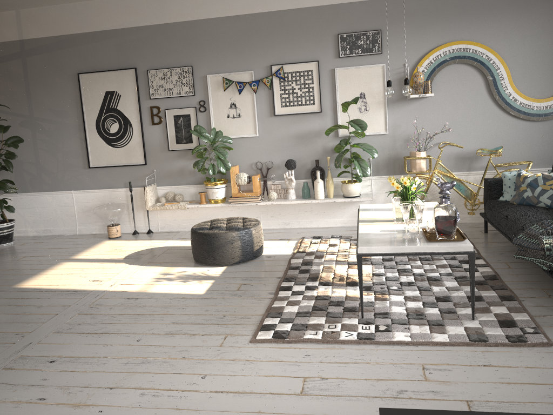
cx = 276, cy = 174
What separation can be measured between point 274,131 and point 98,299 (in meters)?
2.86

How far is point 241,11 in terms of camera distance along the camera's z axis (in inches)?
225

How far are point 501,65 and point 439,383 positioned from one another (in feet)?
13.1

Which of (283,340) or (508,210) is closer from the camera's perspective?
(283,340)

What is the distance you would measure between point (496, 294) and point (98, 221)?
498cm

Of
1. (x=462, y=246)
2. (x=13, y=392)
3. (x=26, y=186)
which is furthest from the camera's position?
(x=26, y=186)

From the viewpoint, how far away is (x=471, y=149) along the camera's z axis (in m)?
5.47

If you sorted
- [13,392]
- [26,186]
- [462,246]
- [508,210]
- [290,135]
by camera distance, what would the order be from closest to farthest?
[13,392]
[462,246]
[508,210]
[290,135]
[26,186]

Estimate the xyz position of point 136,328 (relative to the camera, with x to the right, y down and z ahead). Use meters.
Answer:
(-0.97, 1.06, 3.32)

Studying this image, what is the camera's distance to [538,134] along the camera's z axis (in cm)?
533

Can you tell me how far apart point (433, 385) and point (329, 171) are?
3365 mm

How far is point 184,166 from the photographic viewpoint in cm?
611

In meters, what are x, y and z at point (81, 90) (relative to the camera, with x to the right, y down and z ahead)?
(-2.52, -1.09, 6.19)

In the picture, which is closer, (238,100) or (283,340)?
(283,340)

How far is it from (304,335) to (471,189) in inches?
126

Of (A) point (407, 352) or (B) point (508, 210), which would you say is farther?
(B) point (508, 210)

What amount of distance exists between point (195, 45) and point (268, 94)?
1.09 metres

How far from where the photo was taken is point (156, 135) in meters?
6.12

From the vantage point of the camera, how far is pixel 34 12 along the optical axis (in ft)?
20.3

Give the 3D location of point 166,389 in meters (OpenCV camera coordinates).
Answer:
(-0.58, 1.14, 2.53)

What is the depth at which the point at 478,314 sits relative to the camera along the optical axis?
3109mm

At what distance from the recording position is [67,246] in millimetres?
5812

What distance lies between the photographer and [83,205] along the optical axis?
21.1 ft
